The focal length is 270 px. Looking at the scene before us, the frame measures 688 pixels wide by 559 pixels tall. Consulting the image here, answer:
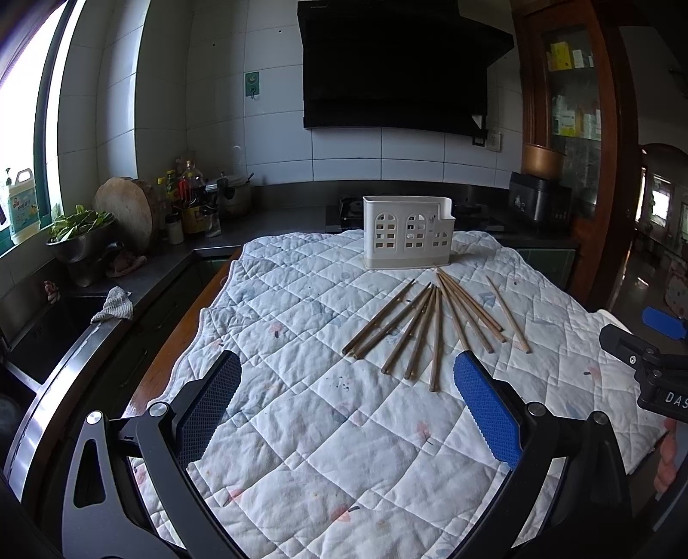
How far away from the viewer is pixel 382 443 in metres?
0.213

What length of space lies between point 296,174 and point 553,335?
1.202m

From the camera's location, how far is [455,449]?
0.197 metres

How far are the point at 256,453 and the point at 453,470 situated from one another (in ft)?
0.595

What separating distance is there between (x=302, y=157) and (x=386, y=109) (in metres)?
0.455

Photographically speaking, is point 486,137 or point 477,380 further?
point 486,137

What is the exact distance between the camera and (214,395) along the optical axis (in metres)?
0.082

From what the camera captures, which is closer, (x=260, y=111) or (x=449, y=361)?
(x=449, y=361)

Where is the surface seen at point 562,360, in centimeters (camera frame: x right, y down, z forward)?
(31.2, 11.9, 27.5)

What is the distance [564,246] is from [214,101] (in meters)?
1.758

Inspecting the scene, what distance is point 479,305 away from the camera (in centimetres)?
41.7

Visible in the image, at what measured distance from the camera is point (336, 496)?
165mm

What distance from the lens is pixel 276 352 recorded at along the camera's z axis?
33.2 centimetres

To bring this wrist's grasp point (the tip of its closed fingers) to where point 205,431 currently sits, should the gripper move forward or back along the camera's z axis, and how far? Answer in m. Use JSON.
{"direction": "back", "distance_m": 0.060}

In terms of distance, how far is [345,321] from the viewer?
1.278 ft

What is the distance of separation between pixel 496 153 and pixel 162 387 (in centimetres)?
162.6

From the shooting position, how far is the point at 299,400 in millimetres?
260

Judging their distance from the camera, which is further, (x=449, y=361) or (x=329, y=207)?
(x=329, y=207)

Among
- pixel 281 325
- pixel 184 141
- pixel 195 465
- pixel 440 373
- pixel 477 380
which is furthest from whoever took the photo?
pixel 184 141

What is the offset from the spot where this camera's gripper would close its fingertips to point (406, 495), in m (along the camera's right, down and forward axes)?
(0.050, 0.147, 0.032)

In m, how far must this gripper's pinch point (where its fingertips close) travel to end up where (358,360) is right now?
0.200

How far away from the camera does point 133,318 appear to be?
1.451 ft

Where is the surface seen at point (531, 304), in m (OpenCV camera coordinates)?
(0.344, 0.049, 0.408)

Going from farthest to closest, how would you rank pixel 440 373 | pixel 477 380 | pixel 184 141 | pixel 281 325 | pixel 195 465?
pixel 184 141 → pixel 281 325 → pixel 440 373 → pixel 195 465 → pixel 477 380

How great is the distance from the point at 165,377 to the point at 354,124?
45.41 inches

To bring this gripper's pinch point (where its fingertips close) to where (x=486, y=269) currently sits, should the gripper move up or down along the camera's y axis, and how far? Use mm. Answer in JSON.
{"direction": "up", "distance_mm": 55}

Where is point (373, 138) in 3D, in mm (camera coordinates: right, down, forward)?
(129, -666, 1137)
